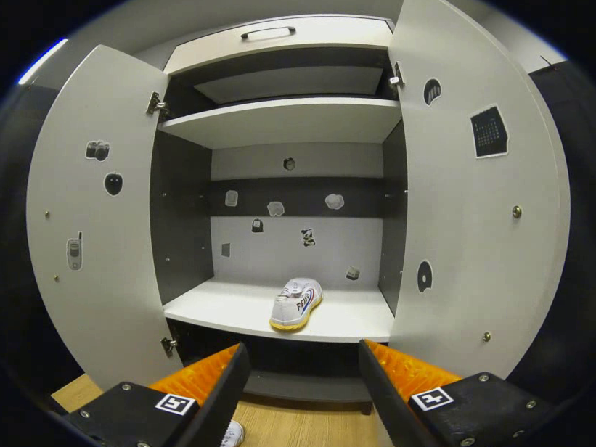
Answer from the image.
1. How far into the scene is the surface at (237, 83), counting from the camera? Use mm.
495
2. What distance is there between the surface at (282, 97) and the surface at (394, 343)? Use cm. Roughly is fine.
75
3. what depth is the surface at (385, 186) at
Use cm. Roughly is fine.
56
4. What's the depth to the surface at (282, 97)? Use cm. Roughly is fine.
60
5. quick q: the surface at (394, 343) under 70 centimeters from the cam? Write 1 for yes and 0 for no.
1
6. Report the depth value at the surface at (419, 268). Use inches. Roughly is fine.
10
